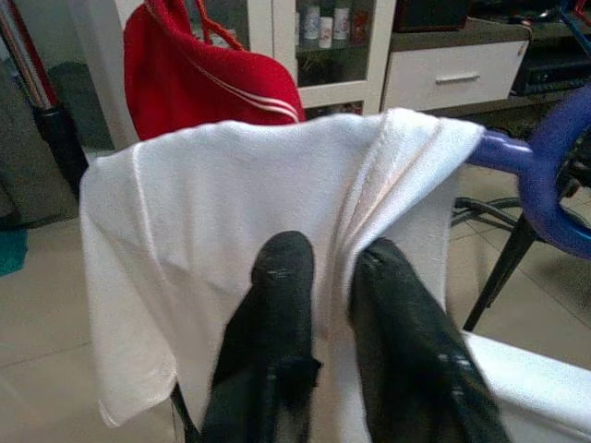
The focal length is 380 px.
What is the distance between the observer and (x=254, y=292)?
0.235ft

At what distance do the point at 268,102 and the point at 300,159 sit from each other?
0.201m

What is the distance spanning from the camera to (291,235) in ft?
0.313

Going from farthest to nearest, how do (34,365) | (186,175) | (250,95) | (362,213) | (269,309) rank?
(34,365) → (250,95) → (186,175) → (362,213) → (269,309)

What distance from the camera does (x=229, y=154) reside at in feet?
0.397

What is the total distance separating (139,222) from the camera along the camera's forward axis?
0.142 metres

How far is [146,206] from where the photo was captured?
0.139 m

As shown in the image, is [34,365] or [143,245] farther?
[34,365]

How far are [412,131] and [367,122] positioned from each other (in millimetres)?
12

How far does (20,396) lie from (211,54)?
948 mm

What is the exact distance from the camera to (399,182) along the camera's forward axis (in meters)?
0.093

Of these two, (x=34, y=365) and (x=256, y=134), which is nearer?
(x=256, y=134)

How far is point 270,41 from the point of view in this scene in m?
0.949

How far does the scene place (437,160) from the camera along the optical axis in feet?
0.300

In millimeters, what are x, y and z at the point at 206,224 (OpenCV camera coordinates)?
(-32, 2, 133)

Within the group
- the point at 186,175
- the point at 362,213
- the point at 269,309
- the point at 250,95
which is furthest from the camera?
the point at 250,95

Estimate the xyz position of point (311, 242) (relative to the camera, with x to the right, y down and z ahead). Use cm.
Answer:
(0.4, 0.7, 11.1)

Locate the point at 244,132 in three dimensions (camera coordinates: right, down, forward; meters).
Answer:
(-0.017, -0.027, 0.117)

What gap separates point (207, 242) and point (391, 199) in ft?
0.232

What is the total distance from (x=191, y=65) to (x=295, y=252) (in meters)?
0.312

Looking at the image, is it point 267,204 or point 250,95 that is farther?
point 250,95

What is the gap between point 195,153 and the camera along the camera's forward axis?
126mm

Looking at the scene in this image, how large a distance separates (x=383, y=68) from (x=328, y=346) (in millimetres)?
1134
